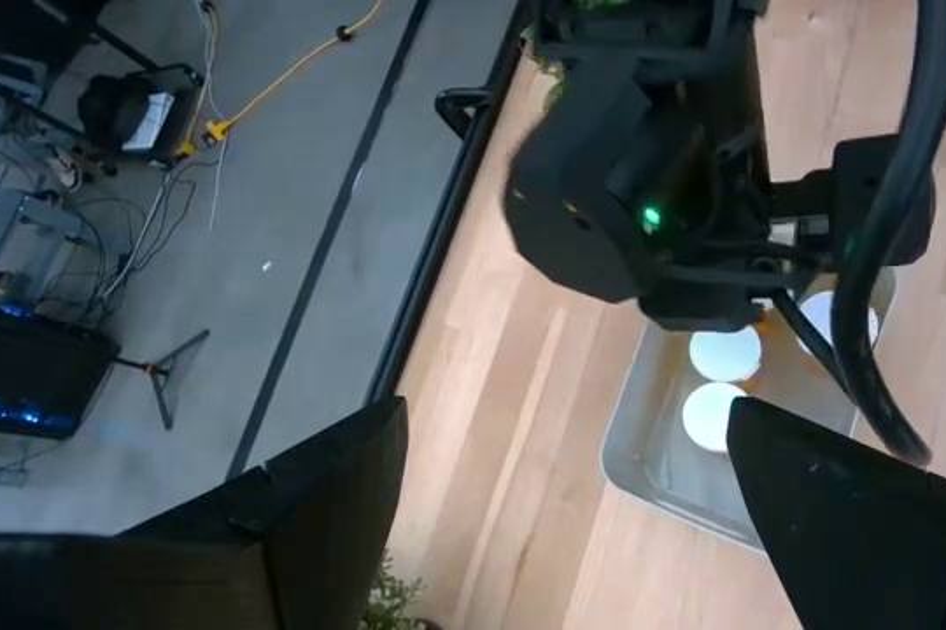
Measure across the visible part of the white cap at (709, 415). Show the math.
True span ≈ 4.4 cm
Opposite edges: (699, 445), (720, 383)
Apparent span = sqrt((720 - 699)^2 + (445 - 383)^2) = 65 px
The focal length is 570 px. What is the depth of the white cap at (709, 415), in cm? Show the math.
Distance = focal length * true span / apparent span = 570 * 4.4 / 65 = 38.6 cm
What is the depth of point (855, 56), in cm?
47.8
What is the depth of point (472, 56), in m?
2.09
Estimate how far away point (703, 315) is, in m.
0.26
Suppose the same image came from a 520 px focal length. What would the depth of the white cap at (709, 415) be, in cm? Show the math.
Distance = focal length * true span / apparent span = 520 * 4.4 / 65 = 35.2 cm
